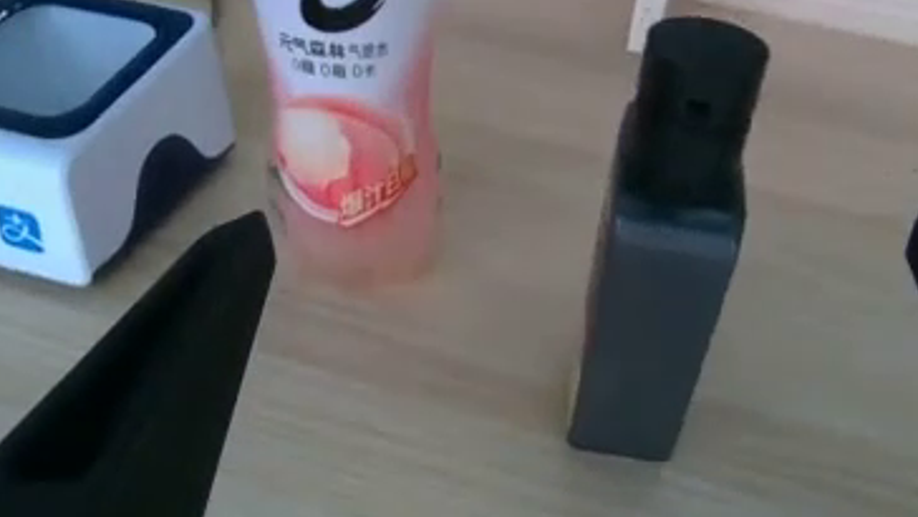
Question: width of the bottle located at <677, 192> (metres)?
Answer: 0.035m

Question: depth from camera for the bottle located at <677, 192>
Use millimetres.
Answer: 213mm

